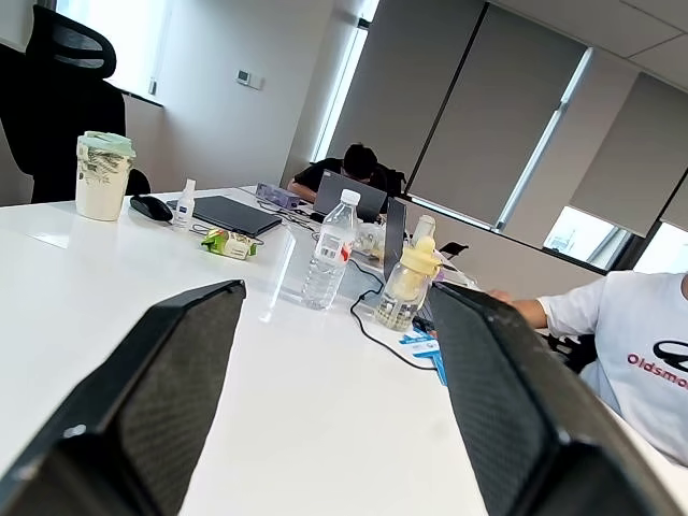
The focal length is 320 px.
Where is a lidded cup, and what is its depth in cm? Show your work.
Location: (102, 176)
Edges: (99, 221), (108, 132)
Size in the image = sqrt((108 - 99)**2 + (221 - 132)**2) = 89 px
Physical size ~ 17.2 cm
Distance = focal length * physical size / size in the image = 320 * 17.2 / 89 = 61.8 cm
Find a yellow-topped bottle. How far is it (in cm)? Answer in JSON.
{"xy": [410, 282], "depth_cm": 66.7}
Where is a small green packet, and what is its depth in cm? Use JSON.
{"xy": [227, 244], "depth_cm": 71.4}
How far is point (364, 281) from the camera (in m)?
0.94
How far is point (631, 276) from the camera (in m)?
0.90
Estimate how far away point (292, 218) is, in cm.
141.9
